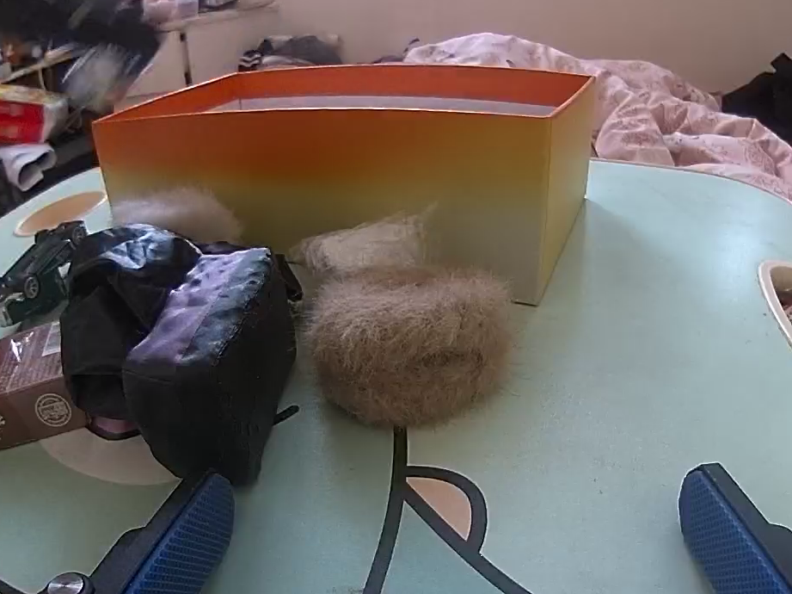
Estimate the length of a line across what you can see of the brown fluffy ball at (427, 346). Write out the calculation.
True span ≈ 5.3 cm
Endpoints: (308, 346), (510, 346)
Span in the image = 510 − 308 = 202 px
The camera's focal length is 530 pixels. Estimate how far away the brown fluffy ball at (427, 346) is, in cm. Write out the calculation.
Distance from the camera = focal length × true span / span in the image = 530 × 5.3 / 202 = 13.9 cm
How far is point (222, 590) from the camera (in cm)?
9.6
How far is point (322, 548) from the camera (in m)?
0.107
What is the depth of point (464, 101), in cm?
27.8
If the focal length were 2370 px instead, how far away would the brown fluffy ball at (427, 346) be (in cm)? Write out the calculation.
Distance from the camera = focal length × true span / span in the image = 2370 × 5.3 / 202 = 62.2 cm
